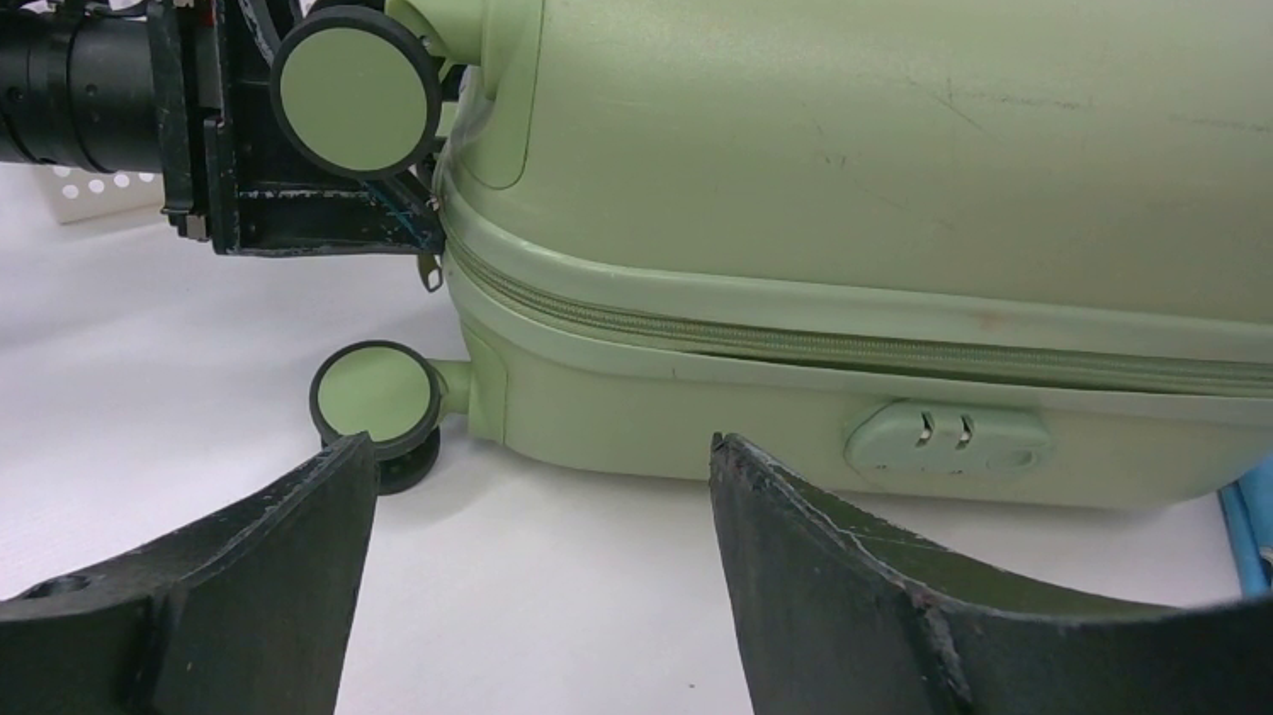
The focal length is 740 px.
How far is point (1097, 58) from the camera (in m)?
0.219
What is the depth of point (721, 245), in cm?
24.3
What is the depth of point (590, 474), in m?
0.358
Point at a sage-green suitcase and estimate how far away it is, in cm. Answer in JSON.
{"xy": [855, 192], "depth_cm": 22.9}
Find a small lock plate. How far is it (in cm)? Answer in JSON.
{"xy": [930, 439], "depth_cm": 28.5}
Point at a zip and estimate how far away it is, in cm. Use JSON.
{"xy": [905, 357], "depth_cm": 26.5}
